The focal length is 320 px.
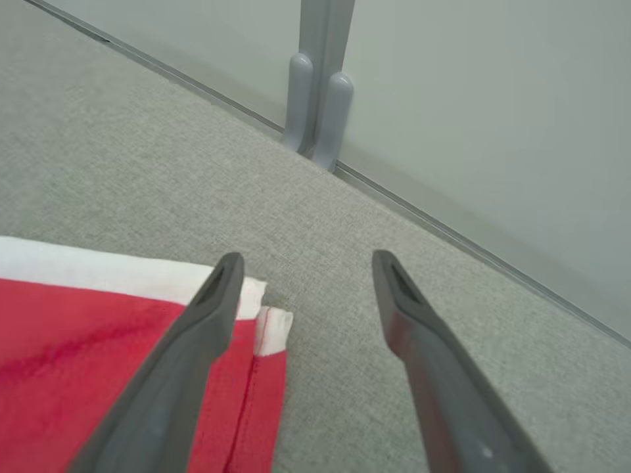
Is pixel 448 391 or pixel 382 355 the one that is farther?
pixel 382 355

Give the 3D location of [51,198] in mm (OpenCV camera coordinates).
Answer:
(-158, -23, 181)

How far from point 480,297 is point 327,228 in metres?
0.093

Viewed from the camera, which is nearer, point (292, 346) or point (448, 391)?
point (448, 391)

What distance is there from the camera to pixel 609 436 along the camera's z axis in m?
0.167

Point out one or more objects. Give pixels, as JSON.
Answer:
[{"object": "grey metal post", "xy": [318, 99]}]

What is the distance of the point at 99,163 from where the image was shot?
0.201 metres

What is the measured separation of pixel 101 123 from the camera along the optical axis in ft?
0.698

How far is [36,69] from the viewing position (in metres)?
0.224

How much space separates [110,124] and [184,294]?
14.0cm

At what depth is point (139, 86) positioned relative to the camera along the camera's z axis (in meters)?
0.230

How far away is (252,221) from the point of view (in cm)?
19.7

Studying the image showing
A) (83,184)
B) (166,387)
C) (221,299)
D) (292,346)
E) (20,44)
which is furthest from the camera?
(20,44)

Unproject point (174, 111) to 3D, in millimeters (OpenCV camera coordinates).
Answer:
(-100, -89, 222)

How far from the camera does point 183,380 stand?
2.55 inches

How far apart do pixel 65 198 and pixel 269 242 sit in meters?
0.126

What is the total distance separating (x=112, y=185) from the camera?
0.194m

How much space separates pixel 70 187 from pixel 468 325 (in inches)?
9.64
